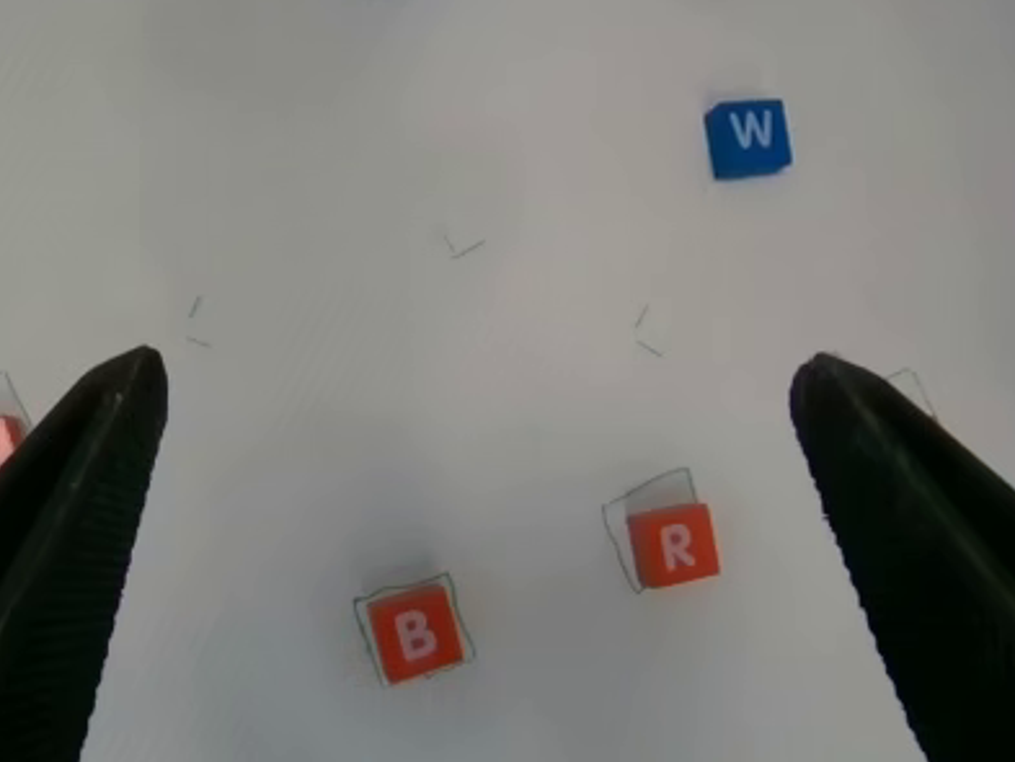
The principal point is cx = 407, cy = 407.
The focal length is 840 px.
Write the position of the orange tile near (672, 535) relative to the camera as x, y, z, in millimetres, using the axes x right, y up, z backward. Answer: (106, -51, -334)
